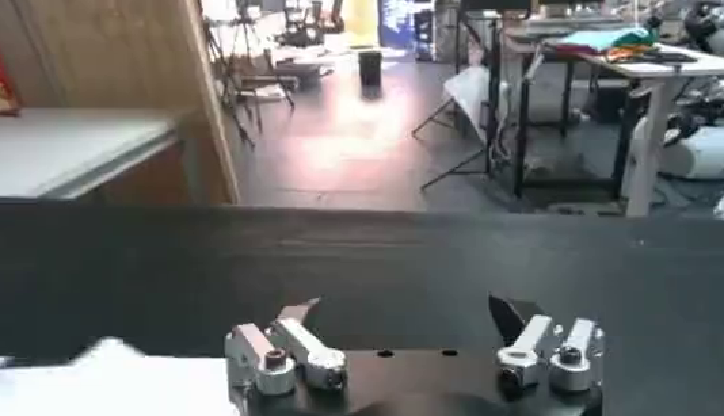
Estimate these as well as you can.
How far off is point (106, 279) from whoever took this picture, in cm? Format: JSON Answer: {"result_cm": 49.3}
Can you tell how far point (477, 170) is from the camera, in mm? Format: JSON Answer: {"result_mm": 2692}
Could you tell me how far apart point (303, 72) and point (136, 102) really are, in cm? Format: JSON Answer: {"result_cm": 445.2}
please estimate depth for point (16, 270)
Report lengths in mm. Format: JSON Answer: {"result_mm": 526}
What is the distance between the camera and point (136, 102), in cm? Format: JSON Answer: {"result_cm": 136.8}
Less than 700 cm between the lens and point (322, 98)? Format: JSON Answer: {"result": true}
